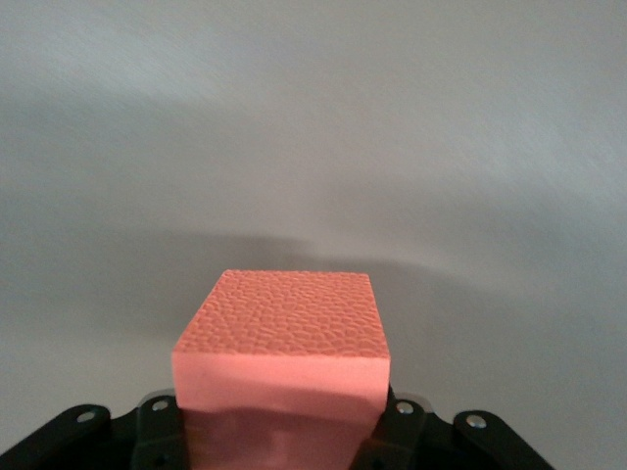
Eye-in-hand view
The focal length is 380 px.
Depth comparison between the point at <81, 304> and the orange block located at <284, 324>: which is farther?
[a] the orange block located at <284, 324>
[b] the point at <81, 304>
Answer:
[b]
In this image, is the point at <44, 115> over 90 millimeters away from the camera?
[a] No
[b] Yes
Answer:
[b]
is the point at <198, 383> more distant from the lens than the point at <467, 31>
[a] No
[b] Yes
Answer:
[a]
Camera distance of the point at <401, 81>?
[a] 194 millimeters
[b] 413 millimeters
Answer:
[a]
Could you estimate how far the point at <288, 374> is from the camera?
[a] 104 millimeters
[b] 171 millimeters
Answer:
[a]
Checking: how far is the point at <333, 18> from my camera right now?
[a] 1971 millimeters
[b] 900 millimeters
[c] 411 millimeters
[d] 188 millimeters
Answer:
[d]
